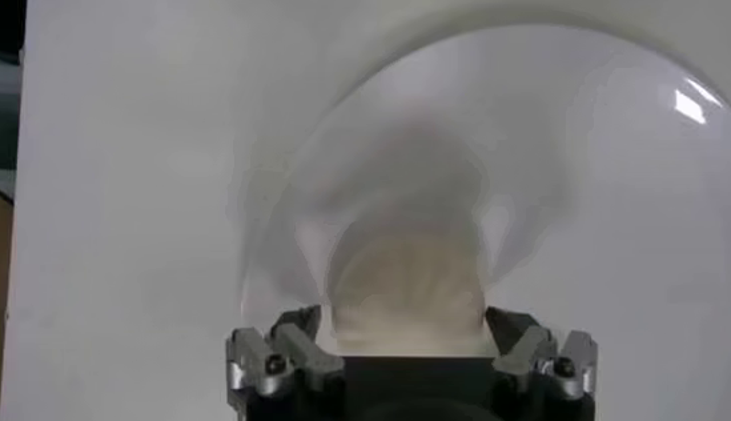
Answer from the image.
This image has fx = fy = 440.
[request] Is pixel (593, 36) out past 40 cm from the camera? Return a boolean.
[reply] False
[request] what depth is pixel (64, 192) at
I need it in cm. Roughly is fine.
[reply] Its depth is about 24 cm.
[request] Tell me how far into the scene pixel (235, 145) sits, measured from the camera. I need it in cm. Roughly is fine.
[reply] Somewhere near 25 cm.
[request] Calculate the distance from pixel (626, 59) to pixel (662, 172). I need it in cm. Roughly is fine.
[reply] approx 7 cm
